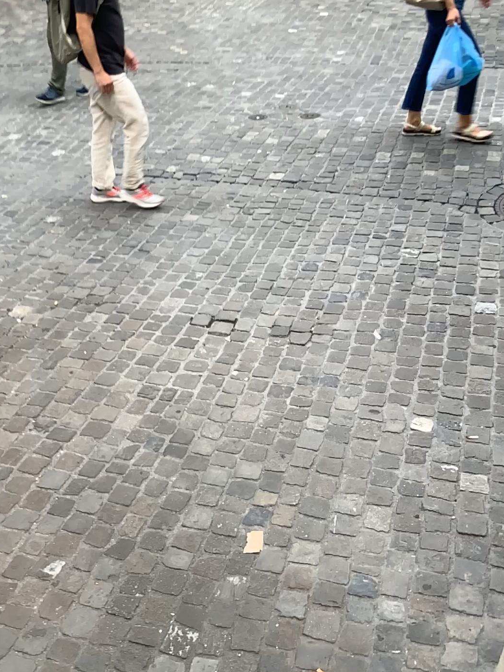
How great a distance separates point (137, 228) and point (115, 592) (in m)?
2.80

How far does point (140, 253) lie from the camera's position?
14.5 ft

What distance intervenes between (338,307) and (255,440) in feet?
3.63

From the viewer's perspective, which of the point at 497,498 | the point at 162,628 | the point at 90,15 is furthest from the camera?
the point at 90,15

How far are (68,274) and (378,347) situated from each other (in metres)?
1.77

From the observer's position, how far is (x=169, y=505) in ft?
8.70

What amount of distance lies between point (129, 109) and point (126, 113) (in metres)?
0.03

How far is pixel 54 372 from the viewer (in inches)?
133

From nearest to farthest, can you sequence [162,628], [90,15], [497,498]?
[162,628] → [497,498] → [90,15]

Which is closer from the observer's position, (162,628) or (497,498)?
(162,628)

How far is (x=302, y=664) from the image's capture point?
2.09 m

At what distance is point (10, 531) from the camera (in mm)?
2551

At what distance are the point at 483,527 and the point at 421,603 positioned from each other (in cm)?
39

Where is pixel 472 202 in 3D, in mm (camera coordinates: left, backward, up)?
(-1388, -4923, 837)

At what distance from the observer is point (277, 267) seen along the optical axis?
420 centimetres

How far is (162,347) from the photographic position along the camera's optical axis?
3543mm

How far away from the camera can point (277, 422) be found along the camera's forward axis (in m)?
3.03

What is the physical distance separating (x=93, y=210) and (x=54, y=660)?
11.0 ft

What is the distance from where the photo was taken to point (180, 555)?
2451 millimetres

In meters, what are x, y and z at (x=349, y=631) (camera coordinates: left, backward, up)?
(-0.28, -2.18, -0.85)

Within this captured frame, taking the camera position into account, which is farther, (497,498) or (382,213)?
(382,213)

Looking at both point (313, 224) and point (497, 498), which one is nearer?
point (497, 498)

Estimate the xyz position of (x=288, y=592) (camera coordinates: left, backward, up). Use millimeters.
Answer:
(-111, -2312, -782)
